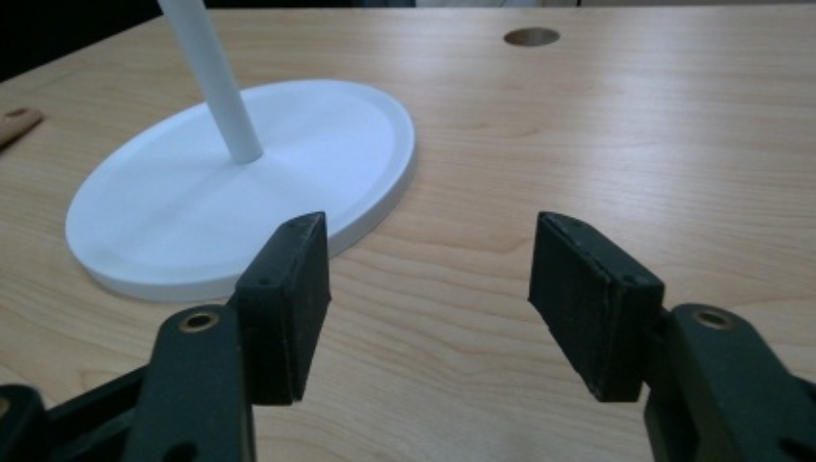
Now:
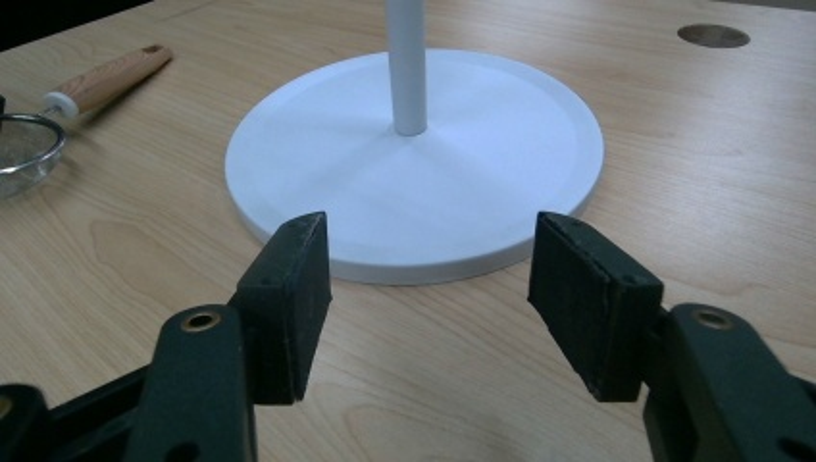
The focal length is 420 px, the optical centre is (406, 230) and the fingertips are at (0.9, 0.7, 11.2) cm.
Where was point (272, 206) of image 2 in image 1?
[109, 249]
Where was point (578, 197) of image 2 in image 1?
[383, 192]
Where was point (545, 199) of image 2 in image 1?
[357, 197]
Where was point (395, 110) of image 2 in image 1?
[227, 143]
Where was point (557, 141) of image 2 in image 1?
[375, 146]
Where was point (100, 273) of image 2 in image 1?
out of view
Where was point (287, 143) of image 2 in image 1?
[132, 189]
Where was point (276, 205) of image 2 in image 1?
[114, 247]
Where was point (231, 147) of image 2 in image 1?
[75, 200]
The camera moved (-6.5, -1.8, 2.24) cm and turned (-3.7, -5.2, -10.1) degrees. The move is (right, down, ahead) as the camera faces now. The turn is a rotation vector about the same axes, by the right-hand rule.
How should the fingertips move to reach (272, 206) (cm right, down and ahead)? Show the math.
In image 1: (109, 249)
Lens distortion: small
Without the rotation = (109, 249) rotated by (3.7, 5.2, 10.1) degrees = (165, 175)
Disparity in x = 165 - 272 = -107 px
Pixels from centre = 165 - 406 = -241 px
Depth = (focal length * move right - pixels from centre * move ahead) / disparity = (420 * (-6.5) - (-241) * 2.24) / (-107) = (-2730 - (-539.84)) / (-107) = -2190.16 / (-107) = 20.5 cm
Right of the camera = (x - centre x) * depth / focal length = (272 - 406) * 20.5 / 420 = -6.5 cm
Down from the camera = (y - centre y) * depth / focal length = (206 - 230) * 20.5 / 420 = -1.2 cm
Offset = (right, down, depth) - fingertips = (-6.5, -1.2, 20.5) - (0.9, 0.7, 11.2) = (-7.4, -1.9, 9.3) cm
Would the fingertips close on that exact spot? no
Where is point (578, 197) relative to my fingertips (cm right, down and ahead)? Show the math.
In image 1: (383, 192)
Lens distortion: small
Without the rotation = (383, 192) rotated by (3.7, 5.2, 10.1) degrees = (430, 164)
Disparity in x = 430 - 578 = -148 px
Pixels from centre = 430 - 406 = 24 px
Depth = (focal length * move right - pixels from centre * move ahead) / disparity = (420 * (-6.5) - 24 * 2.24) / (-148) = (-2730 - 53.76) / (-148) = -2783.76 / (-148) = 18.8 cm
Right of the camera = (x - centre x) * depth / focal length = (578 - 406) * 18.8 / 420 = 7.7 cm
Down from the camera = (y - centre y) * depth / focal length = (197 - 230) * 18.8 / 420 = -1.5 cm
Offset = (right, down, depth) - fingertips = (7.7, -1.5, 18.8) - (0.9, 0.7, 11.2) = (6.8, -2.2, 7.6) cm
Would the fingertips close on that exact spot? no
